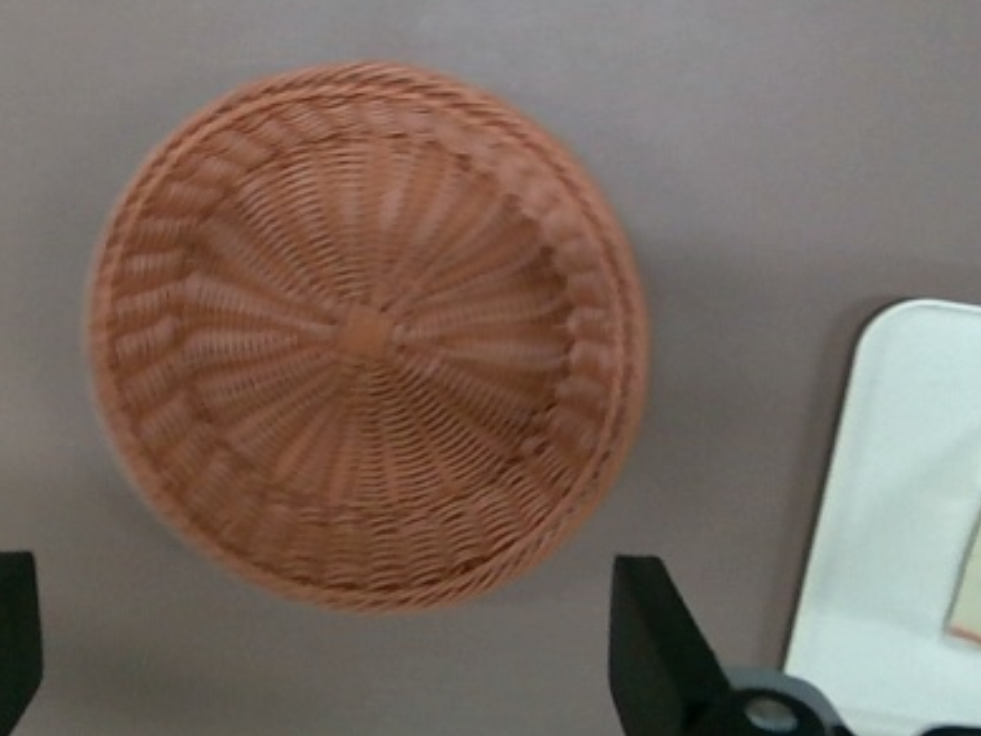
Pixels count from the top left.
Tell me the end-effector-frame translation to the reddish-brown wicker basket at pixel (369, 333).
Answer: left: 0.5 centimetres; down: 5.3 centimetres; forward: 37.7 centimetres
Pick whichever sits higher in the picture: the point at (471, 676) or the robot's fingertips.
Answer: the robot's fingertips
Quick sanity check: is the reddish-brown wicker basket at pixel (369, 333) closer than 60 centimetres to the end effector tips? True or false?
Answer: true
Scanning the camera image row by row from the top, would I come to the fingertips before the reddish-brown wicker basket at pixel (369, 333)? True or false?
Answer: false
